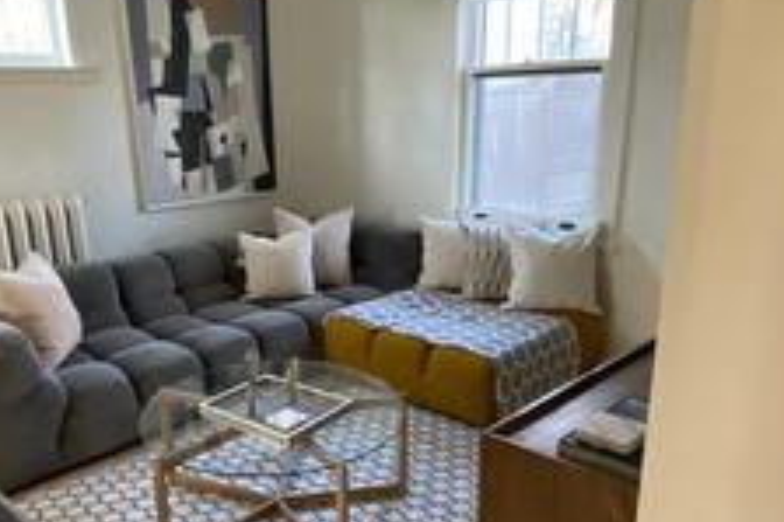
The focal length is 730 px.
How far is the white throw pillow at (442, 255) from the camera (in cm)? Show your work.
Endpoints: (445, 217), (440, 291)
Actual size ≈ 37.5 cm
Size in the image = sqrt((445 - 440)^2 + (291 - 217)^2) = 74 px
Distance from the camera = focal length * actual size / size in the image = 730 * 37.5 / 74 = 369.9 cm
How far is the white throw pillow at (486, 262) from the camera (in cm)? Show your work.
Endpoints: (489, 223), (485, 302)
Actual size ≈ 39.0 cm
Size in the image = sqrt((489 - 485)^2 + (302 - 223)^2) = 79 px
Distance from the camera = focal length * actual size / size in the image = 730 * 39.0 / 79 = 360.4 cm
